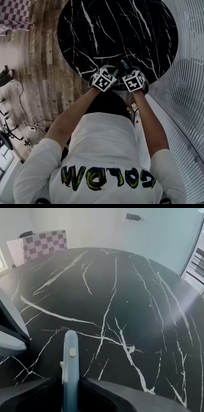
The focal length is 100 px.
How far off is the surface at (139, 294) from whoever took this picture? I need it in centimetres. Leave out the unit.
Answer: 25.0
I'd like the distance from the camera to the small slider button at (73, 352). I need it in centimetres. Leave out the unit.
Answer: 10.0
For the surface at (126, 287) and the surface at (69, 382), whose distance to the camera is larger?
Answer: surface at (126, 287)
How far does the camera sit from the knife at (70, 374)? I need it in centimetres. Leave out the unit.
Answer: 8.5
distance camera the surface at (90, 269)
I need it in centimetres. Leave out the unit.
Answer: 30.8
Which lies at a shorter distance from the camera: the surface at (49, 371) or the surface at (159, 314)?
Answer: surface at (49, 371)
What's the range from the camera to the surface at (93, 364)? I need it in centimetres. Leave out the unit.
Answer: 11.5
How much is the distance from the surface at (139, 294) to the surface at (93, 364)? I need it in centimetres. Leave out the unit.
Answer: 20.0
